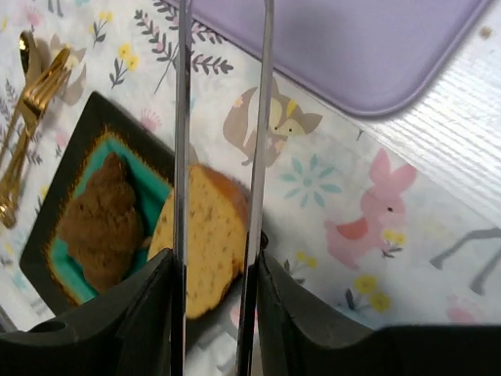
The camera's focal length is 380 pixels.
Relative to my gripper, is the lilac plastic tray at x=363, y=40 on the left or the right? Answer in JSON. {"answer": "right"}
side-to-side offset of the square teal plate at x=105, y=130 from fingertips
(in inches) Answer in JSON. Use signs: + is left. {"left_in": 4.2}
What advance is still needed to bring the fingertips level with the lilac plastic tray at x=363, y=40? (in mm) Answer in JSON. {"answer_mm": 157}
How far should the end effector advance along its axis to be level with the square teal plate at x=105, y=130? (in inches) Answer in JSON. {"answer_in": 7.4}
